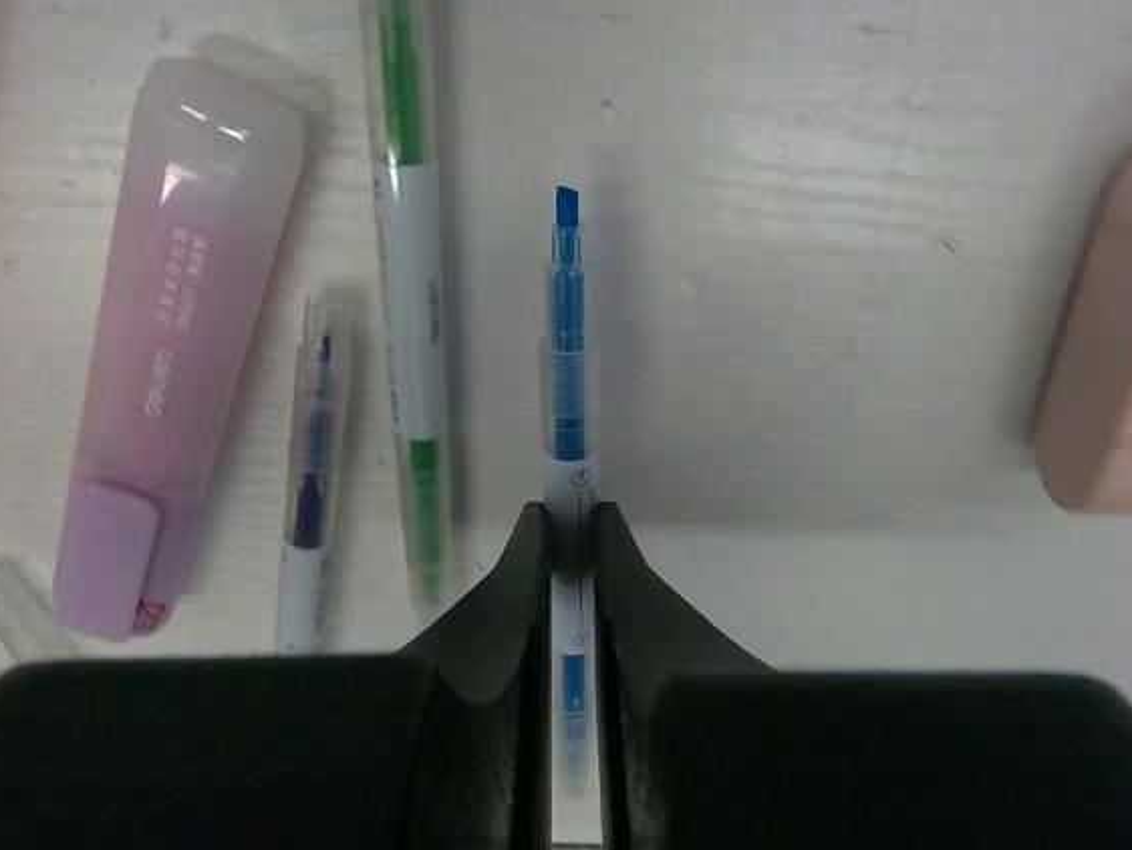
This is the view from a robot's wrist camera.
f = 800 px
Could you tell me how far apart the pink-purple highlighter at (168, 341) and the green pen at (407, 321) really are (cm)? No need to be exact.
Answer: ~4 centimetres
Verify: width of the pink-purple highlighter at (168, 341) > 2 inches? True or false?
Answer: False
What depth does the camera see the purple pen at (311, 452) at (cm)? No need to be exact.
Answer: ~15 centimetres
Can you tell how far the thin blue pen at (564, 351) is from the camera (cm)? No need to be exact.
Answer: ~13 centimetres
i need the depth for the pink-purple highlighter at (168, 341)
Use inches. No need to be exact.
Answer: ~5 inches
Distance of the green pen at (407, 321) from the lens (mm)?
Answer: ~132 millimetres
